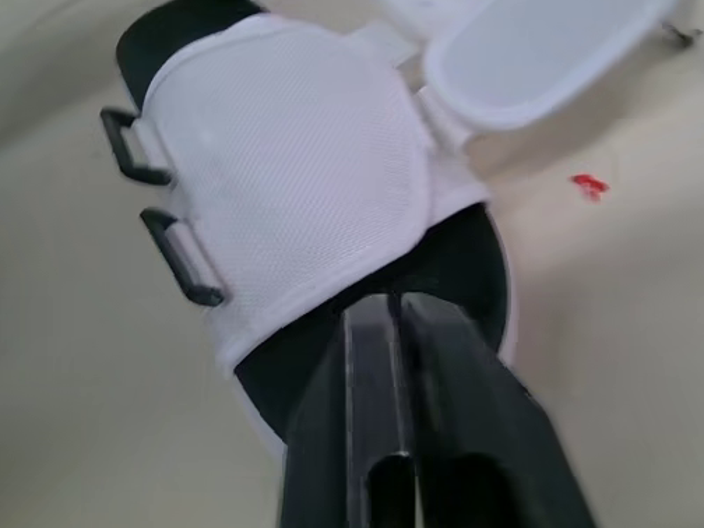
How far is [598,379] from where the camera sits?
0.15 m

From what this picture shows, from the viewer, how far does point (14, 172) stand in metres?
0.26

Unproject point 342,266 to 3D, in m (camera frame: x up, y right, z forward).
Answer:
(-0.001, -0.002, 0.146)

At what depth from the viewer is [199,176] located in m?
0.17

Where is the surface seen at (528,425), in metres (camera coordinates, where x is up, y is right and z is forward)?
(-0.019, 0.021, 0.065)

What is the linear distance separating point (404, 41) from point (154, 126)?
0.10m

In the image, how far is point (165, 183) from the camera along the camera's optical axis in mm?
172

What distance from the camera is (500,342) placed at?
14.4 centimetres

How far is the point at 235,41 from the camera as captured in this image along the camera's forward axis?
0.624 feet

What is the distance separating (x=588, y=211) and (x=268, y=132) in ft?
0.36

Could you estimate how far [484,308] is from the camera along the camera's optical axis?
150 mm

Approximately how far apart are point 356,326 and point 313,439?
2.0 centimetres

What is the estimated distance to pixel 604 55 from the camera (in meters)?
0.16

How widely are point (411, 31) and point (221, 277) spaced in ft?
0.39

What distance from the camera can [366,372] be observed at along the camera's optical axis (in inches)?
2.72

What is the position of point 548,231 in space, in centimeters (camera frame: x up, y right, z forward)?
(1.1, 6.5, 18.2)

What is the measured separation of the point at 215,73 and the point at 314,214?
7.1 centimetres

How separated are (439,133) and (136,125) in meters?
0.10
